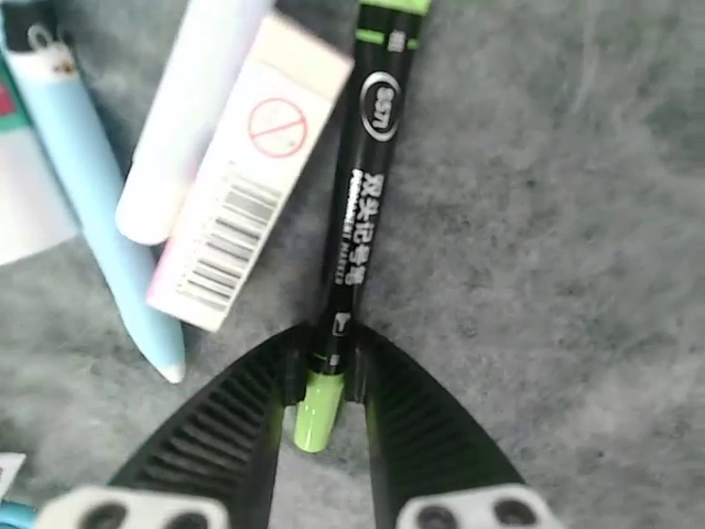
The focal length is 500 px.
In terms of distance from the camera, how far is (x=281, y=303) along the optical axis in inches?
4.52

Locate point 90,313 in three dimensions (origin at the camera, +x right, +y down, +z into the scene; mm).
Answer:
(-64, 11, 117)

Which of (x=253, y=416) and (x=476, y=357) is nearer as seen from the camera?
(x=253, y=416)

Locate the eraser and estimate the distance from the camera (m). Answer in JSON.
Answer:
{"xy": [248, 165], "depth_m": 0.088}

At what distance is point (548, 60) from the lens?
0.093 metres

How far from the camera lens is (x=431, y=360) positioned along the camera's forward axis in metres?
0.121

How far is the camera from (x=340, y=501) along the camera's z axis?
0.139 meters

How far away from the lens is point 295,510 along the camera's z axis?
14.1 cm

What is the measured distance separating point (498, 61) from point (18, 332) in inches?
4.87

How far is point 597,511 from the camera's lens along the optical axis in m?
0.138

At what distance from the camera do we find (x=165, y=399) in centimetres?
12.6

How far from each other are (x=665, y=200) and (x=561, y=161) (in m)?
0.024

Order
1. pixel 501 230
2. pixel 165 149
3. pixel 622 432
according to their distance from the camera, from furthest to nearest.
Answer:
pixel 622 432
pixel 501 230
pixel 165 149

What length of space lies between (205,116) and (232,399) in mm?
54

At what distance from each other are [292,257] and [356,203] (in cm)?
2.3

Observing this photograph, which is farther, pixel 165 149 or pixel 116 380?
pixel 116 380

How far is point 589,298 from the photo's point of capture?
0.370ft

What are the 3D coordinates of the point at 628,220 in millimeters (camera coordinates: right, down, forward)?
(56, -9, 105)
